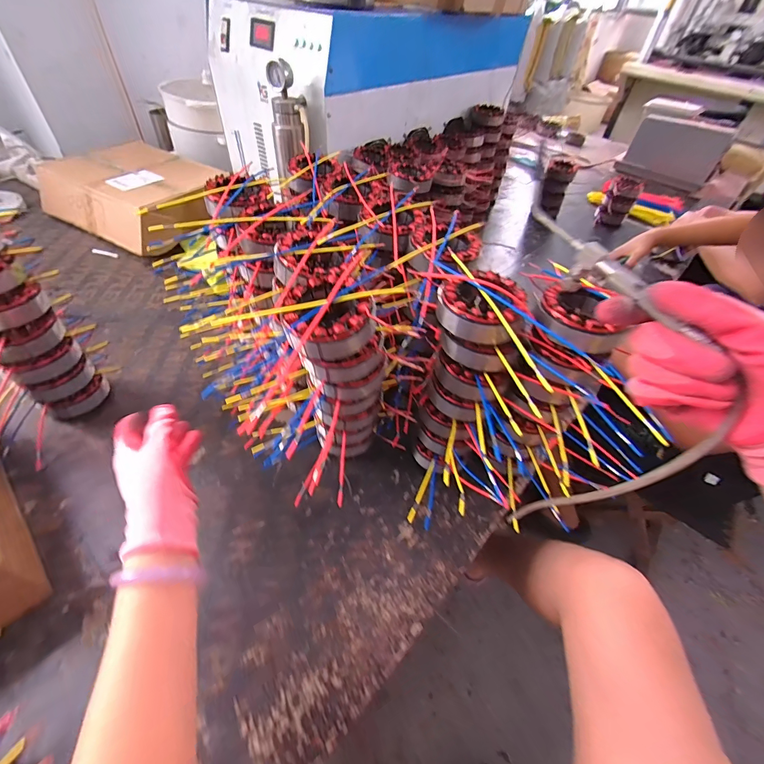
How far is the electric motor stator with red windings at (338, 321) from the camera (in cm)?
35.2
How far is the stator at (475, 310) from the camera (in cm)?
36.9
